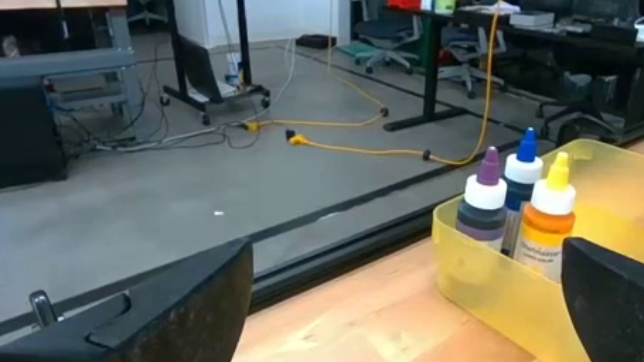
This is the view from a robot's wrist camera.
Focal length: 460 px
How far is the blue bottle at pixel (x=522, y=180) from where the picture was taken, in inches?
13.1 in

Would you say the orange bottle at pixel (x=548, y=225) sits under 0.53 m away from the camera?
yes

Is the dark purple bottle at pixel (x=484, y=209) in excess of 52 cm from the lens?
no

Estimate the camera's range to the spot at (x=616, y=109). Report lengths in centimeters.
287.0 cm

